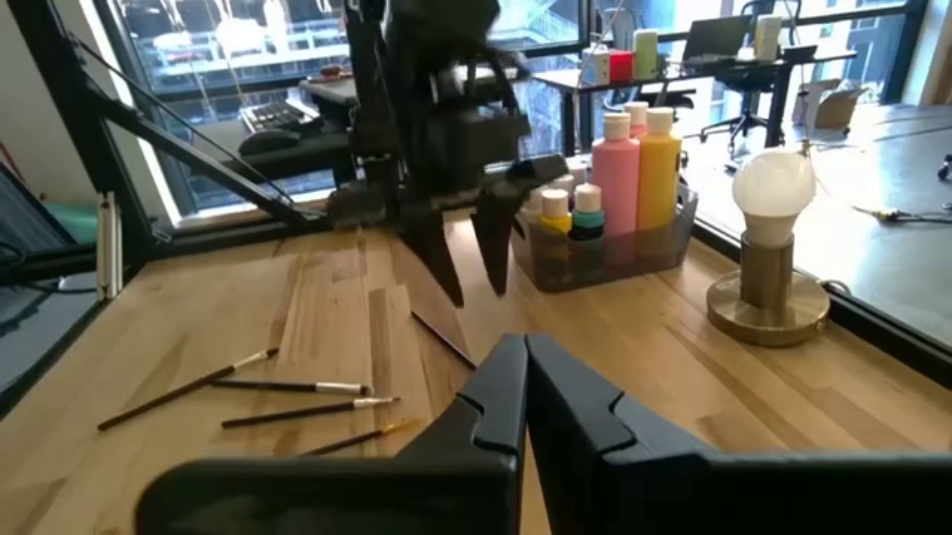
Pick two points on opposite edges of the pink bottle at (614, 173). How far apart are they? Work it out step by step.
Physical span: about 12.6 cm
Edge pixels: (612, 235), (617, 113)
Apparent span = sqrt((617 - 612)^2 + (235 - 113)^2) = 122 px
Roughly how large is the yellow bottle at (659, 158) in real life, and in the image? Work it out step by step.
Physical span: about 12.6 cm
Edge pixels: (656, 227), (662, 107)
Apparent span = sqrt((662 - 656)^2 + (227 - 107)^2) = 120 px
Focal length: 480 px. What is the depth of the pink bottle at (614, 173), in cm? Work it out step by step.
Depth = focal length * physical span / apparent span = 480 * 12.6 / 122 = 49.6 cm
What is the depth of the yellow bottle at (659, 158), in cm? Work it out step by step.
Depth = focal length * physical span / apparent span = 480 * 12.6 / 120 = 50.4 cm
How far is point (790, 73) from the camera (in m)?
2.753
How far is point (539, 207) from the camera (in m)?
0.504
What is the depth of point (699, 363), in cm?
39.6
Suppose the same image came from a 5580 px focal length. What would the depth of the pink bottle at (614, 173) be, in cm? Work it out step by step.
Depth = focal length * physical span / apparent span = 5580 * 12.6 / 122 = 576.3 cm
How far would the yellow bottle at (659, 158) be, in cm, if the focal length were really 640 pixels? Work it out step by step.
Depth = focal length * physical span / apparent span = 640 * 12.6 / 120 = 67.2 cm
